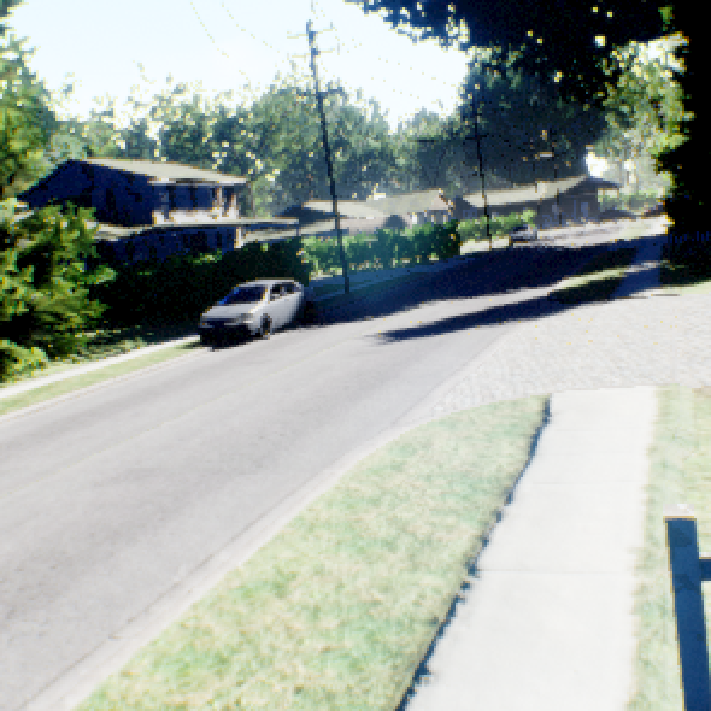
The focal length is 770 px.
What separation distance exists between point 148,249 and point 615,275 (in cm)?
3262

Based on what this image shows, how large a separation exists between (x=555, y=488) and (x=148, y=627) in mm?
3588

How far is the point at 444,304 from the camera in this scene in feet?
82.7

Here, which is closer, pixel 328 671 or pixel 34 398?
pixel 328 671

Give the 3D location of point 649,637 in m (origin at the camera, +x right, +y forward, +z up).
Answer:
(1.68, 4.34, -1.60)

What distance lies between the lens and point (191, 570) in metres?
6.74

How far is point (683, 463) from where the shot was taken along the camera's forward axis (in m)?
7.24

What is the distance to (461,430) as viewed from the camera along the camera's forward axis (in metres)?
9.31

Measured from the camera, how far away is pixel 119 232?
46.6 metres

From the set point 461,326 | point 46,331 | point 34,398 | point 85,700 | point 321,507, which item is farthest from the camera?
point 46,331

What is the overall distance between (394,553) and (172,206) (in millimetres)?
48949

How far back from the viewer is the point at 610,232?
65.8 meters

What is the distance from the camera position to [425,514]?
678 centimetres

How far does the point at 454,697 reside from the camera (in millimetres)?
4139

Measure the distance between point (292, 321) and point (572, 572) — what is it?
1981 cm

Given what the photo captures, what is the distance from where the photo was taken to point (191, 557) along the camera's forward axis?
7.01m

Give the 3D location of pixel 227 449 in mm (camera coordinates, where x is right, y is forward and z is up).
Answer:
(-1668, 10539, -1240)

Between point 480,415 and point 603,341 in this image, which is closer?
point 480,415

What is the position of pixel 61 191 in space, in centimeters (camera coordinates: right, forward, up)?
(-1945, 5269, 1106)

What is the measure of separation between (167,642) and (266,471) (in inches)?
160

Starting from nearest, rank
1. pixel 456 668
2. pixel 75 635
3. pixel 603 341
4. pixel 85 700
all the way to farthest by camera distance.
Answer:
pixel 456 668 < pixel 85 700 < pixel 75 635 < pixel 603 341

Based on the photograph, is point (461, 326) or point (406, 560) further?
point (461, 326)

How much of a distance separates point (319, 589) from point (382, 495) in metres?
1.89
